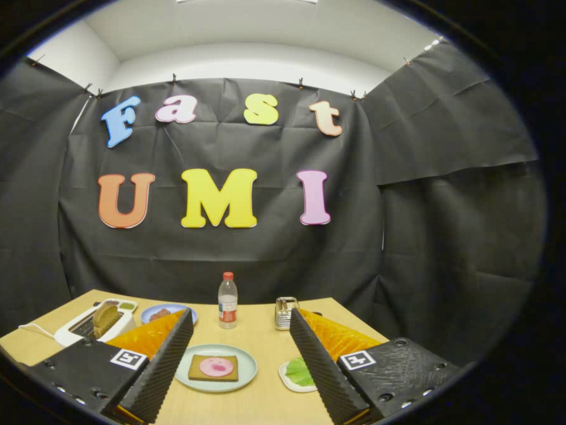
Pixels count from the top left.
[request] How far into the scene is the spot at pixel (x=141, y=249), counting from the camera? Tell me briefly.
[reply] 0.764 m or so.
[request] How far away from the viewer does the spot at pixel (x=414, y=188) sit? Tell me briefly.
[reply] Roughly 0.850 m from the viewpoint.
[request] What's the depth to the spot at pixel (x=327, y=162)? Answer in a sentence.
[reply] Its depth is about 1.035 m.
